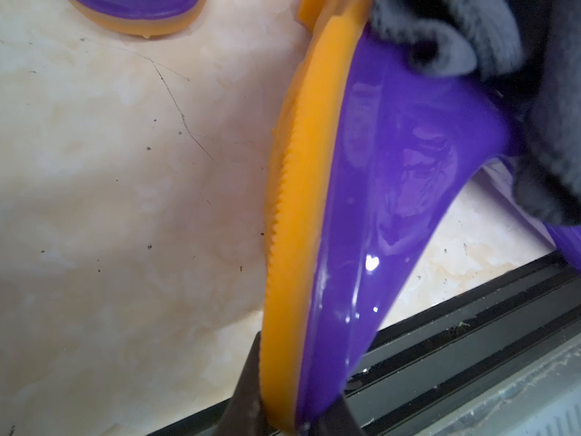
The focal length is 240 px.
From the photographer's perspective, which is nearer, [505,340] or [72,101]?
[72,101]

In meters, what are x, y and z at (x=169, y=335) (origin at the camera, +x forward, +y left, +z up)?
(0.125, 0.063, -0.057)

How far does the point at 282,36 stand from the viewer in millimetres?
145

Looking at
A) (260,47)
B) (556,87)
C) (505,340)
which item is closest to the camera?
(556,87)

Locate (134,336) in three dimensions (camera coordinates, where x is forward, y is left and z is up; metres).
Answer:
(0.120, 0.078, -0.056)

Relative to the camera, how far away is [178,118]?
129 mm

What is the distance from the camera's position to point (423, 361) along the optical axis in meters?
0.164

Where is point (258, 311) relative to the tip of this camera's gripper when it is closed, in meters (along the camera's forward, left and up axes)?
(0.041, 0.015, -0.001)

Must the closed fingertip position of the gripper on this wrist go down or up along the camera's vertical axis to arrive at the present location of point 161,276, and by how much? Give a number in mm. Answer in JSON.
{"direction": "up", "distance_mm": 19}

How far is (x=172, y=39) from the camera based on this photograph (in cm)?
12.9

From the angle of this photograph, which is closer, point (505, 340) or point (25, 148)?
point (25, 148)

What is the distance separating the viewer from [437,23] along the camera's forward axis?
6.3 centimetres

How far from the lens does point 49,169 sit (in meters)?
0.112

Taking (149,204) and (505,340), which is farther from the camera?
(505,340)

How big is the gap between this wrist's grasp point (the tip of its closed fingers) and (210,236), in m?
0.066

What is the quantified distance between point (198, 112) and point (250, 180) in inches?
1.77

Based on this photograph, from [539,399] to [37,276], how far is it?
0.326m

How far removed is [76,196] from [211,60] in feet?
0.319

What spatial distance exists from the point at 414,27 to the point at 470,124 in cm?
2.8

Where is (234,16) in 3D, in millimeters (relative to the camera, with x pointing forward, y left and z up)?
(138, 33, 110)

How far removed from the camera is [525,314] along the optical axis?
0.190m

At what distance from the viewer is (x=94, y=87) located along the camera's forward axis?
11.8 cm

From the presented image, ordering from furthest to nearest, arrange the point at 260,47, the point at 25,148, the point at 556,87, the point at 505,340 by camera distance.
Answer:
1. the point at 505,340
2. the point at 260,47
3. the point at 25,148
4. the point at 556,87

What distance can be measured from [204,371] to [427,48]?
0.513ft

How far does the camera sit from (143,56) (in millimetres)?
124

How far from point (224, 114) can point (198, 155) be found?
27mm

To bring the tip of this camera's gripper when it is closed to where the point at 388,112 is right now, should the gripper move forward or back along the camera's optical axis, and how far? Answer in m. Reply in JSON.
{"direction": "back", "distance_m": 0.037}
